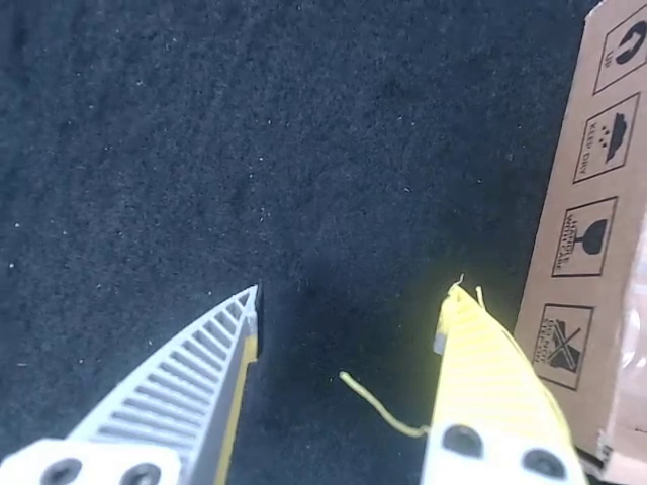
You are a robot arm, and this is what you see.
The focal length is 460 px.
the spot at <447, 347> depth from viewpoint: 0.105 m
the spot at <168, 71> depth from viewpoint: 0.157 m
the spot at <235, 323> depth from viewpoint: 0.111 m
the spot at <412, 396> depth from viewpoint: 0.155 m
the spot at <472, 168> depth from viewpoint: 0.166 m
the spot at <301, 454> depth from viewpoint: 0.149 m
